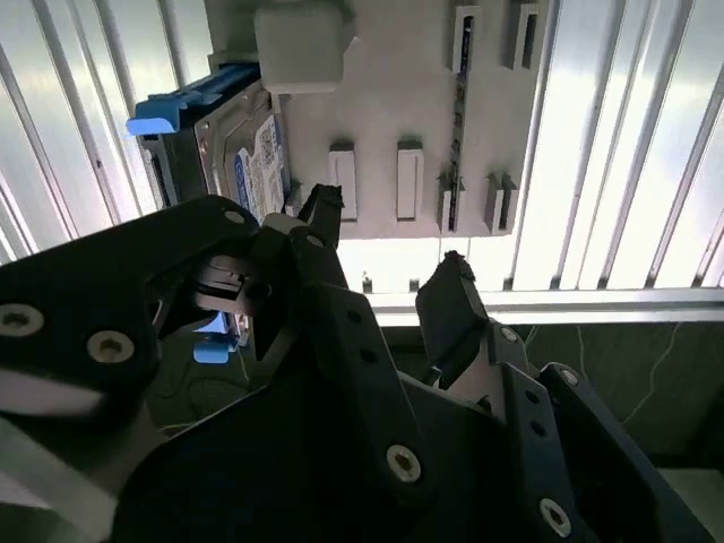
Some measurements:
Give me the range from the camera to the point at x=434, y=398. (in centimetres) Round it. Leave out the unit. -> 9
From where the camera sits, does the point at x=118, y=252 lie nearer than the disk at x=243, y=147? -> Yes.
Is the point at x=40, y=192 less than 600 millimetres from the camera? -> Yes.
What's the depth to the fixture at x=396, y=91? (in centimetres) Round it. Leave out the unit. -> 29
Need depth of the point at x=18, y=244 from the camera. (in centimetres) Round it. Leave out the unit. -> 37
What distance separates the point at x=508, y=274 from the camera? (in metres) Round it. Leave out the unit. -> 0.38
